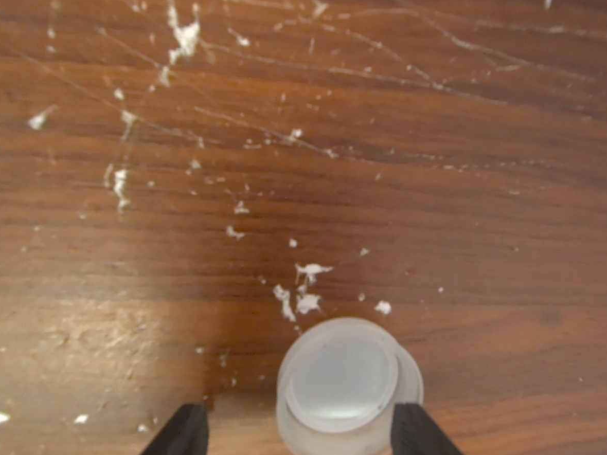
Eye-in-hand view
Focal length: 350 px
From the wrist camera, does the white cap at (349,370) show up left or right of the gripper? right
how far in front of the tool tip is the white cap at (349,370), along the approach 15 mm
